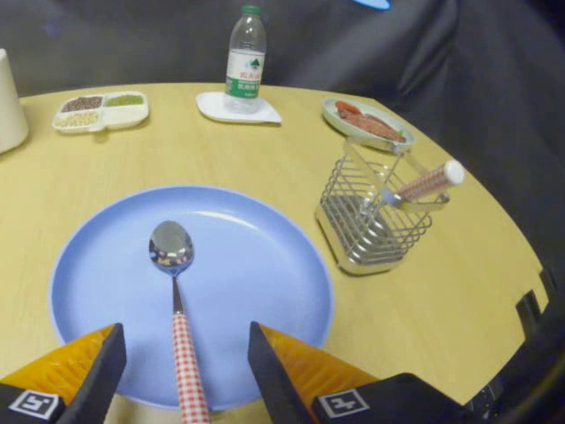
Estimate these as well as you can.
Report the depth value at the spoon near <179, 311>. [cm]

17.0 cm

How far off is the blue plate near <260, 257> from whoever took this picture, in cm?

24.1 cm

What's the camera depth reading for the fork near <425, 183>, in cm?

16.9 cm

